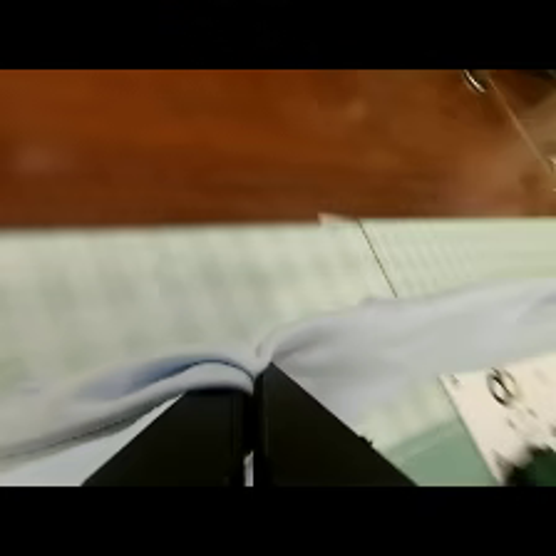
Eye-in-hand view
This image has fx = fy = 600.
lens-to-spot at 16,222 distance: 0.686 m.
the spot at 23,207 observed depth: 0.700 m.
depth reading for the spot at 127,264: 0.740 m.
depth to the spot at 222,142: 0.967 m.
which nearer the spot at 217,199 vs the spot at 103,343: The spot at 103,343.
